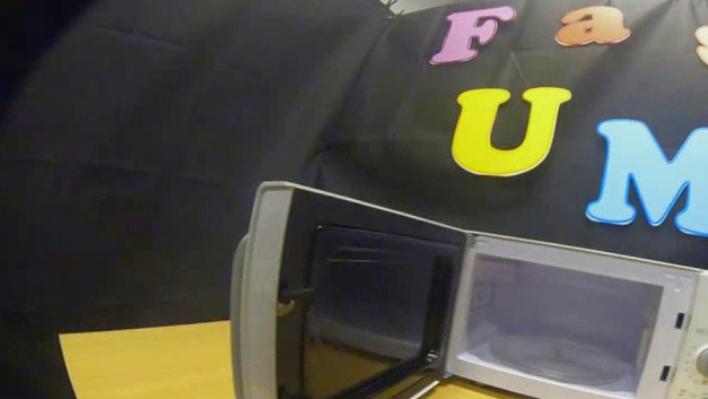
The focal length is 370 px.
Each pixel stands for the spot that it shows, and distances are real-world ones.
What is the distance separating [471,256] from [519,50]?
2.872 feet

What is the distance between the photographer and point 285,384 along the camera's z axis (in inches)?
8.84

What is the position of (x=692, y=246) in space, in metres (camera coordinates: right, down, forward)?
(0.657, 0.068, 0.503)

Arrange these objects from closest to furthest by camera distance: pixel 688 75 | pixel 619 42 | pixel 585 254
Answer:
pixel 585 254
pixel 688 75
pixel 619 42

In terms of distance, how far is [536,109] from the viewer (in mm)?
863

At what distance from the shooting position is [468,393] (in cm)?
41.5

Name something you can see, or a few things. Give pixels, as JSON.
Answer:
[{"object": "microwave", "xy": [615, 340]}, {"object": "glass turning plate", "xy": [558, 360]}]

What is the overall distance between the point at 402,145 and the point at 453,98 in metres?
0.217

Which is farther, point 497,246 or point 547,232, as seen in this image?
point 547,232

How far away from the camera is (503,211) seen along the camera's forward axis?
82.5 centimetres

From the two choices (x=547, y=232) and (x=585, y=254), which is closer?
(x=585, y=254)

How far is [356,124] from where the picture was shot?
1.234 m

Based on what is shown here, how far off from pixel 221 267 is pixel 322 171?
47.2 cm

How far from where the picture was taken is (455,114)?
102.3cm

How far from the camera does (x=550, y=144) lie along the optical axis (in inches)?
31.50

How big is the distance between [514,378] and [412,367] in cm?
14.6

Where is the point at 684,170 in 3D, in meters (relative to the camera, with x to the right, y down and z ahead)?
(0.666, -0.126, 0.558)

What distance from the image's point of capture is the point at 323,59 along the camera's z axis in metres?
1.245
